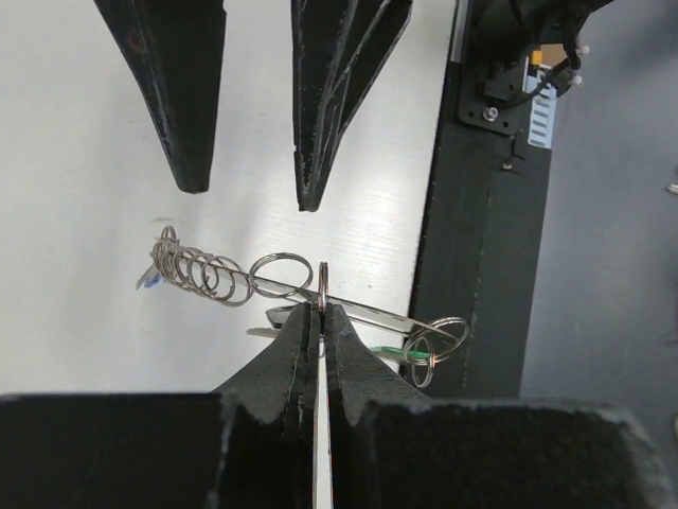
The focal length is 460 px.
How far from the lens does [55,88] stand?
0.368 meters

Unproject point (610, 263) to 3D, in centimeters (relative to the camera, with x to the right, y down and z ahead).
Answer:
(29.6, 1.0, 50.4)

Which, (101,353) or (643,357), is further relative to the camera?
(643,357)

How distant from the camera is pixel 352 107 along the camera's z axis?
162mm

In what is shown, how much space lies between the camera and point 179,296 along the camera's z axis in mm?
386

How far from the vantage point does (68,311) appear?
36.3 centimetres

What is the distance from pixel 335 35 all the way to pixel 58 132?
33.6cm

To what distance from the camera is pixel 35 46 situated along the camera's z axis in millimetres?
365

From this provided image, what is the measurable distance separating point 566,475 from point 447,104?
0.468 m

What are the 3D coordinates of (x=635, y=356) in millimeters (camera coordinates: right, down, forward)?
(325, 112, 508)

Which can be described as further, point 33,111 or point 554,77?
point 554,77

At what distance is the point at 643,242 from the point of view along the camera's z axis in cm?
51.7

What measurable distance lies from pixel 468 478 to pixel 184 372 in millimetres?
390

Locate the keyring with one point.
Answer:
(323, 288)

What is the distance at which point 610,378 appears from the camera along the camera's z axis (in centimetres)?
49.8

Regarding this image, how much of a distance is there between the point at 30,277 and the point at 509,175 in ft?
1.464

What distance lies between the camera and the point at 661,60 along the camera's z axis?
53.5cm

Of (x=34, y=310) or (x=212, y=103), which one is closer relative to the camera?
(x=212, y=103)

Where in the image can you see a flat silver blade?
[372,311]
